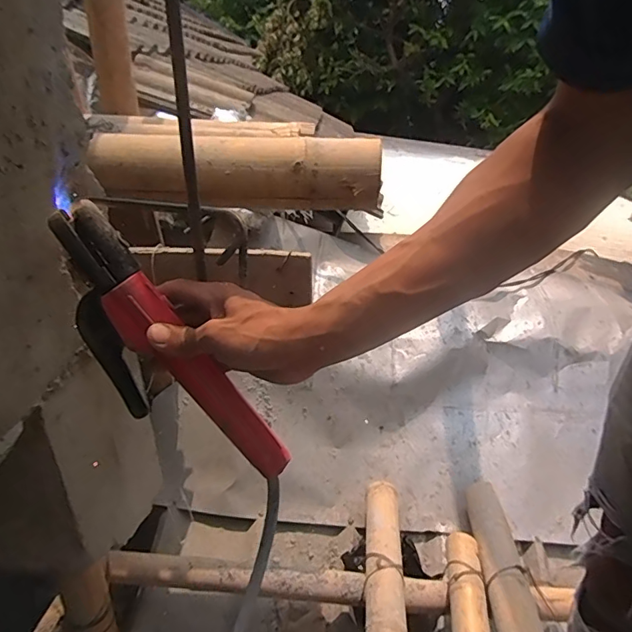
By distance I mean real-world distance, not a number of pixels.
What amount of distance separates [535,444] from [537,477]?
0.094 metres

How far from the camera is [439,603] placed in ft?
3.593

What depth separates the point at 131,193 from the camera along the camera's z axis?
667mm

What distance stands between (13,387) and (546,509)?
56.46 inches

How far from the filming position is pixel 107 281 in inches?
13.39

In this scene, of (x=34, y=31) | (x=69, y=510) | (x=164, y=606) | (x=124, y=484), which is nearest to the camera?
(x=34, y=31)

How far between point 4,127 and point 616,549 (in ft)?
2.159

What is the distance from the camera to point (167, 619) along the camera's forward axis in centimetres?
118.4

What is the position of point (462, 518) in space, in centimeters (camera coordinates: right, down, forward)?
(41.8, 57.9, 132.8)

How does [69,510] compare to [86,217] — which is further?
[69,510]

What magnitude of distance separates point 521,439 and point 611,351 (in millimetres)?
394

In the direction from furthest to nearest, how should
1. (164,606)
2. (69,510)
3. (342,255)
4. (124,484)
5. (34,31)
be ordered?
1. (342,255)
2. (164,606)
3. (124,484)
4. (69,510)
5. (34,31)

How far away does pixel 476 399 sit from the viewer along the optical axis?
1.445 metres

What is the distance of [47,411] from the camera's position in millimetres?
357

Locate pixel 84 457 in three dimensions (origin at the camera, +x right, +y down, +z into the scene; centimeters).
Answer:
(-20.8, 12.7, 41.7)

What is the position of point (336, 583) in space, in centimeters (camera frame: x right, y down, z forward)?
(4.8, 63.2, 110.0)

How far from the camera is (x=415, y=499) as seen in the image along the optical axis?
4.460ft

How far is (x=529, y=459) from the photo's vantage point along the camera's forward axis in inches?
54.69

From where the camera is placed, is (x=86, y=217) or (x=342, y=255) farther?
(x=342, y=255)

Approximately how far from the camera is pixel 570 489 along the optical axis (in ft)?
4.464

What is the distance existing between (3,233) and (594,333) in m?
1.613

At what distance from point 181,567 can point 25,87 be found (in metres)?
1.131
